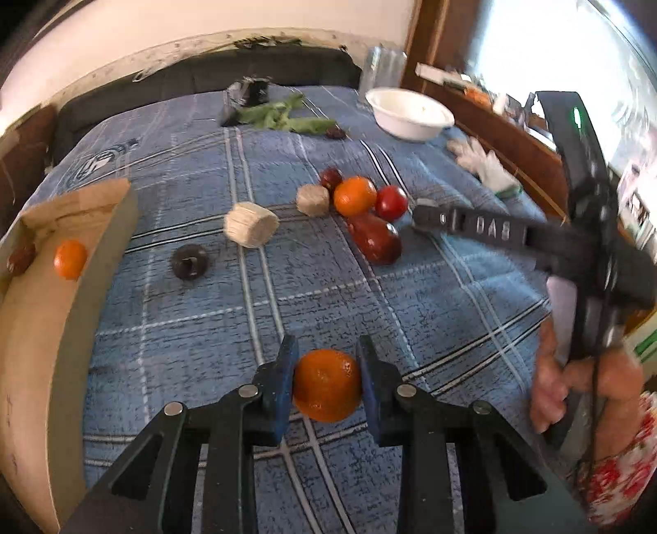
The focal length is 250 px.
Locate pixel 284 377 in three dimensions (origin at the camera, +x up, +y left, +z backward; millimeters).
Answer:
(-37, 16, -86)

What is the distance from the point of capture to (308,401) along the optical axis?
0.095 m

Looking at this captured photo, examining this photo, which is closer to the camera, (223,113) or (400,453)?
(400,453)

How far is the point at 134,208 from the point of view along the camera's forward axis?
0.163m

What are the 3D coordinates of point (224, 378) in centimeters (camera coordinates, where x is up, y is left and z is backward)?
(-5.3, 5.4, -11.6)

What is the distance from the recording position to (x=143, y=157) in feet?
0.788

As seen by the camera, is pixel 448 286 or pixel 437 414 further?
pixel 448 286

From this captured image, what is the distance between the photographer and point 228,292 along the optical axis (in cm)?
14.9

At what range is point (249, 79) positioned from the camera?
1.144 feet

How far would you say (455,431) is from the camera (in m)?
0.061

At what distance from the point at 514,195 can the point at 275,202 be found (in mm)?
342

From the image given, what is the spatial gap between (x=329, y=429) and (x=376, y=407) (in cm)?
5.0

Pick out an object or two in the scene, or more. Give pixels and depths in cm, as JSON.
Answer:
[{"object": "blue plaid cloth", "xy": [329, 296], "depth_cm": 15.7}, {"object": "white bowl", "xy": [411, 113], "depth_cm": 37.7}]

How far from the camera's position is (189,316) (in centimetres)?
13.5

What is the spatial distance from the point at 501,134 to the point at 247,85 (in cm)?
71.3

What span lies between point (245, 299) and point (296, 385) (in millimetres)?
69

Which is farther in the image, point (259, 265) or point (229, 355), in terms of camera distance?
point (259, 265)

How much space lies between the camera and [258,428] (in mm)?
64
